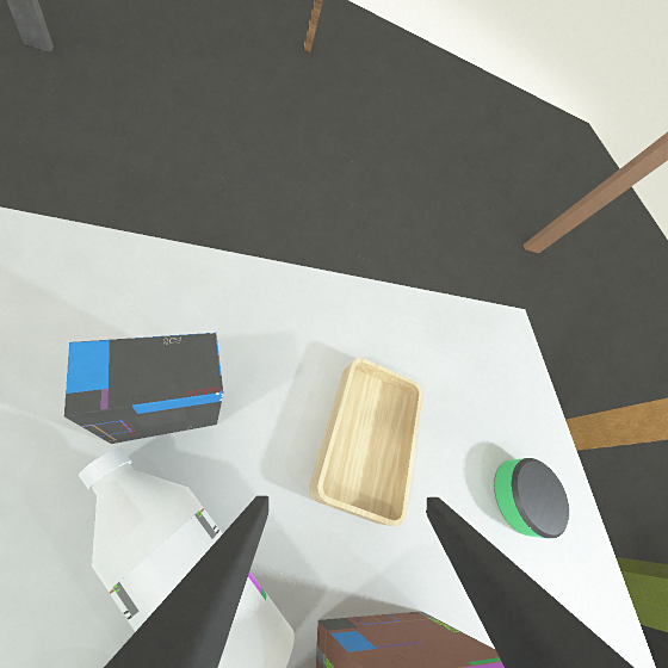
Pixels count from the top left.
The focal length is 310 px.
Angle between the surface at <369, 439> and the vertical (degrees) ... 90
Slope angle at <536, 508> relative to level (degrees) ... 0
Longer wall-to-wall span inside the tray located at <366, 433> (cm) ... 15
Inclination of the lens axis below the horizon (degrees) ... 56
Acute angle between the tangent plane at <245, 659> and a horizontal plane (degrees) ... 10
